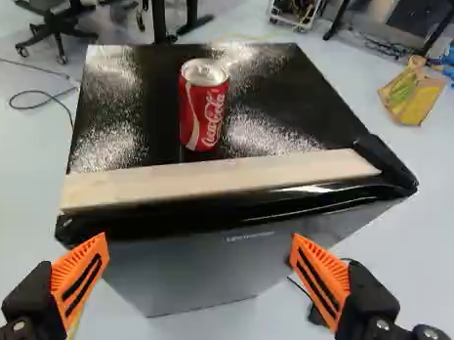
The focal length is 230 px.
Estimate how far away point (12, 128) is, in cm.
140.0
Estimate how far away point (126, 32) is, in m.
2.21
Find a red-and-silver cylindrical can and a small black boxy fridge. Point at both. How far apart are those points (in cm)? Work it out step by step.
Red-and-silver cylindrical can: at (201, 107), depth ≈ 27.4 cm
Small black boxy fridge: at (189, 186), depth ≈ 29.9 cm
Difference across the image ≈ 9.2 cm
Depth difference = 29.9 − 27.4 = 2.5 cm
Straight-line distance = √(difference across the image² + depth difference²) = √(9.2² + 2.5²) = 9.5 cm
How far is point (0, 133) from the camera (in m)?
1.37
